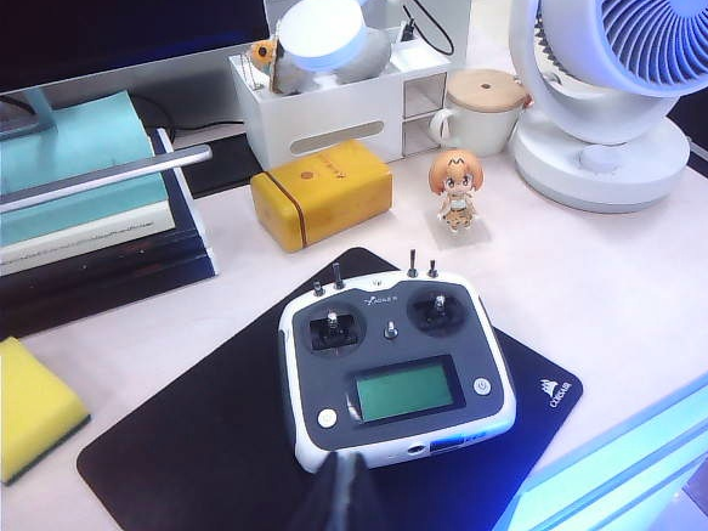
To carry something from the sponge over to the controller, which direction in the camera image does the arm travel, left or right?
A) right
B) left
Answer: A
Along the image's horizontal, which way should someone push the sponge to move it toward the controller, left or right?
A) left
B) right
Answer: B
